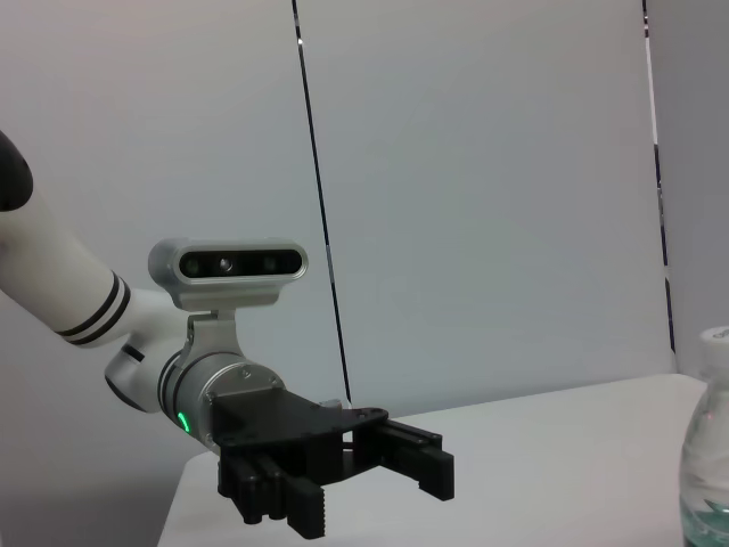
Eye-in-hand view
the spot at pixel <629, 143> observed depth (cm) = 82.4
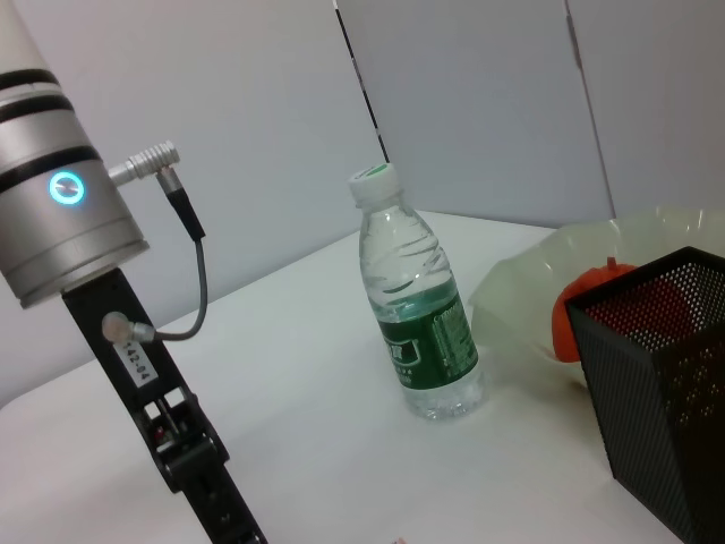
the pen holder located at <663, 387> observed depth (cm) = 27.7
